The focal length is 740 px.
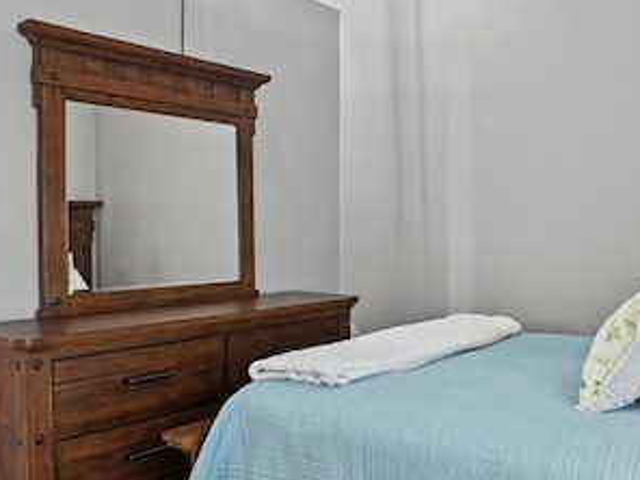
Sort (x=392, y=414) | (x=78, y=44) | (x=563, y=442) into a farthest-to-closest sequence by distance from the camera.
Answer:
(x=78, y=44), (x=392, y=414), (x=563, y=442)

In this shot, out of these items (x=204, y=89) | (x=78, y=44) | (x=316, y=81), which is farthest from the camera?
(x=316, y=81)

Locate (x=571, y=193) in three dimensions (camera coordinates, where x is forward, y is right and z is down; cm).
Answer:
(305, 108, -20)

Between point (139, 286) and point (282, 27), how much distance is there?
4.84 feet

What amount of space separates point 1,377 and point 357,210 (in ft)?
6.57

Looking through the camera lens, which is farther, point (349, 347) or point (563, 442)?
point (349, 347)

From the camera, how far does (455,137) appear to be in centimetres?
342

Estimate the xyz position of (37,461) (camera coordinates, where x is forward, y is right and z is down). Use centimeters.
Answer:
(215, -78, 62)

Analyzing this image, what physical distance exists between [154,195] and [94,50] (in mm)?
583

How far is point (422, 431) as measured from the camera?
1657mm

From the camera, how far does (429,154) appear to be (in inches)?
138

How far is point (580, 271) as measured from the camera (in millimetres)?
3033

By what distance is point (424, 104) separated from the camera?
3.52m

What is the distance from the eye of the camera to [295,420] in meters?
1.87

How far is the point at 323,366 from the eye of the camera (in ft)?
6.68

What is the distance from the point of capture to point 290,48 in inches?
142

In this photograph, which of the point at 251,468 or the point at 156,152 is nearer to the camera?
the point at 251,468

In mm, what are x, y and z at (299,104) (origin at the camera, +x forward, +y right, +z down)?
(3663, -93, -670)

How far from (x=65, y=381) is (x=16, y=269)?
1.86 ft

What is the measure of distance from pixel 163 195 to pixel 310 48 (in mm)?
1201

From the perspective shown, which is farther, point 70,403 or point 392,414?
point 70,403

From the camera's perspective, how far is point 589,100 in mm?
3001

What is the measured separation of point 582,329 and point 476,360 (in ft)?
3.02
